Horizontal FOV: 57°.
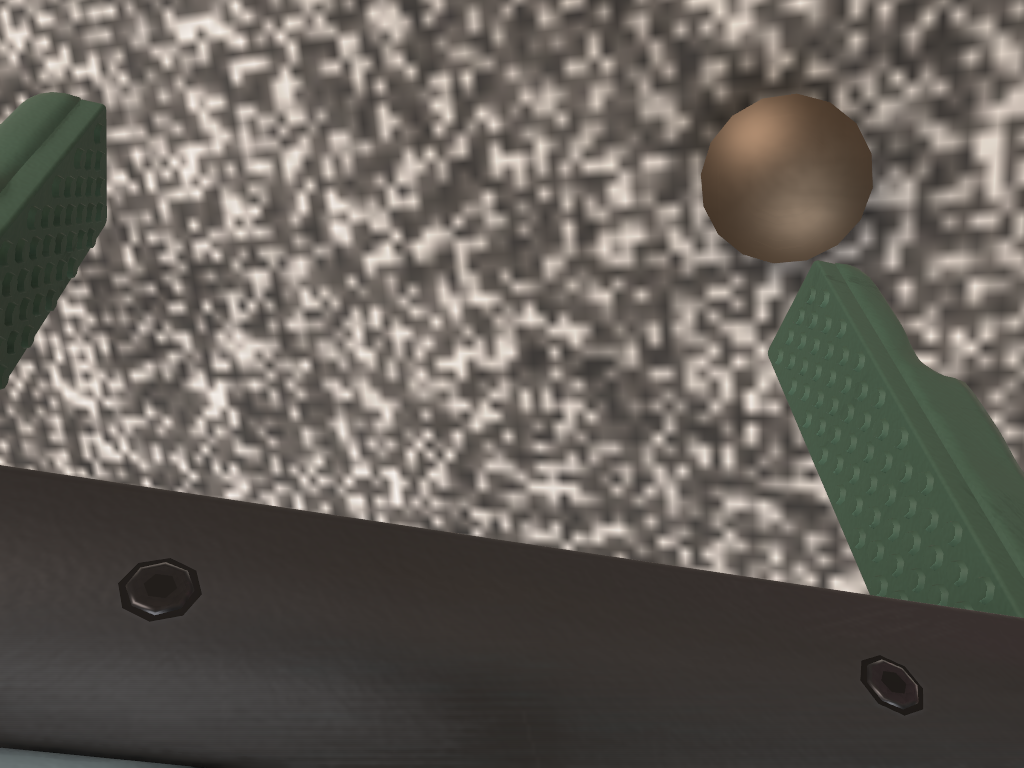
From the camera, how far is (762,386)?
11.14 inches

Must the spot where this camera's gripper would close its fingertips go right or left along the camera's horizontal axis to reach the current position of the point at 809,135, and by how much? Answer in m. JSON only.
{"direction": "right", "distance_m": 0.082}

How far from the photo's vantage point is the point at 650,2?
26.3 cm

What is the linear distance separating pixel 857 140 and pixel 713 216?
40 mm

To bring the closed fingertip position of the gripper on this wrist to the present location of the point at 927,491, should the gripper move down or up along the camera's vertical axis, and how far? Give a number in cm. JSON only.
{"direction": "down", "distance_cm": 3.6}

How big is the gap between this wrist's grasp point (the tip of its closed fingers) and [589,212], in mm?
139

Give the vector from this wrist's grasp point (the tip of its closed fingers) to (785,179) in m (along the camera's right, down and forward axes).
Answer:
(0.077, -0.030, 0.092)

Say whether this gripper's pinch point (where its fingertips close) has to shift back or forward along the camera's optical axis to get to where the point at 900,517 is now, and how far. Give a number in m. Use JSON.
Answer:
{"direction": "back", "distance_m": 0.031}

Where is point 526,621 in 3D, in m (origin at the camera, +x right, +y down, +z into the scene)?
(0.001, 0.016, 0.063)

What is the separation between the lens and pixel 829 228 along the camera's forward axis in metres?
0.246

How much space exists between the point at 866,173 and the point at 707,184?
40mm

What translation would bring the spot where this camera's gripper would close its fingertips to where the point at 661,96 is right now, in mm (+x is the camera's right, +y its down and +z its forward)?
(49, -59, 118)

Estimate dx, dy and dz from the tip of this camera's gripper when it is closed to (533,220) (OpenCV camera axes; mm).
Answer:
(13, -27, 138)

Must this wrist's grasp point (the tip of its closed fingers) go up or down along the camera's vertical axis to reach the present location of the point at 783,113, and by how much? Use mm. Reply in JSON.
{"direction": "up", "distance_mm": 46}

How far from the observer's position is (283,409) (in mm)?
332

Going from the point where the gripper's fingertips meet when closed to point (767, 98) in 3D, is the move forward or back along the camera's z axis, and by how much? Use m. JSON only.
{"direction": "forward", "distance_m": 0.093}

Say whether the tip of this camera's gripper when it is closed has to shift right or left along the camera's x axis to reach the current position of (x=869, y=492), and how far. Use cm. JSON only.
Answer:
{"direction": "right", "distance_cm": 5.5}

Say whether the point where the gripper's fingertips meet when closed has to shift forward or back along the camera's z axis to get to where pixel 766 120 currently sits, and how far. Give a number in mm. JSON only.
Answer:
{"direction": "forward", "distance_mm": 92}

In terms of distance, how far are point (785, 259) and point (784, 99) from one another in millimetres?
41

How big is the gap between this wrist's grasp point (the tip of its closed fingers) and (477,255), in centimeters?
14.7
